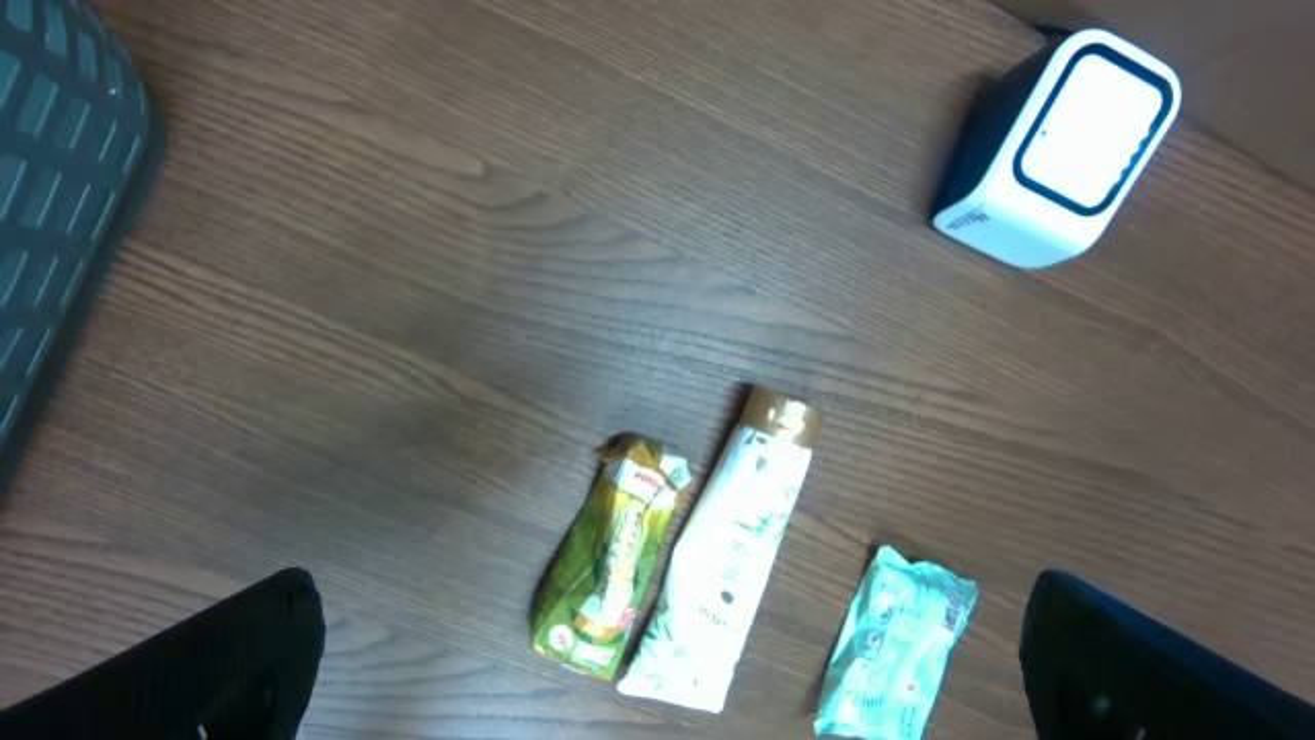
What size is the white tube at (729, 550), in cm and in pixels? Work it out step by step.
Real span: about 20.5 cm
Opposite edges: (668, 702), (791, 399)
Span in the image = sqrt((791 - 668)^2 + (702 - 399)^2) = 327 px
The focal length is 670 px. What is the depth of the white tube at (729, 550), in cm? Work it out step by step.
Depth = focal length * real span / span in the image = 670 * 20.5 / 327 = 42.0 cm
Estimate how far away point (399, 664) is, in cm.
40.5
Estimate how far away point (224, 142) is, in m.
0.377
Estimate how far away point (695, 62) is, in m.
0.426
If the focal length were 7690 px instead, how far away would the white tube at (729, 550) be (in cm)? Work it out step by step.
Depth = focal length * real span / span in the image = 7690 * 20.5 / 327 = 482.1 cm
